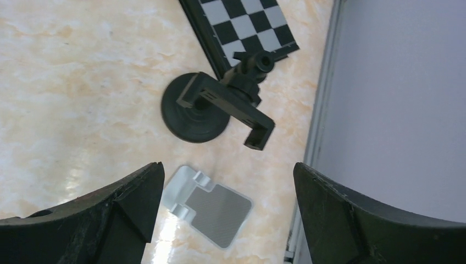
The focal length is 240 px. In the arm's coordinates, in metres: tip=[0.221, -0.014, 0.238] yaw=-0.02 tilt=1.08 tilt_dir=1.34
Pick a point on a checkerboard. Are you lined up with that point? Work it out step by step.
Checkerboard: at (237, 25)
Where the gripper would land if lowered vertically: (174, 170)
Error right in the image ≈ 0.083 m
Error up in the image ≈ 0.237 m
Image right, in the arm's axes = (cos(yaw), sin(yaw)) = (cos(-0.02), sin(-0.02)) = (1.000, -0.020)
Image up, in the arm's axes = (-sin(yaw), cos(yaw)) = (0.020, 1.000)
Move = error right × image right + error up × image up = 0.083 × (1.000, -0.020) + 0.237 × (0.020, 1.000) = (0.088, 0.235) m
Goal = tip + move = (0.221, -0.014) + (0.088, 0.235) = (0.309, 0.221) m
Distance to move = √(0.088² + 0.235²) = 0.251 m
Lined up (within 0.02 m)? 0.251 ≥ 0.02, so no
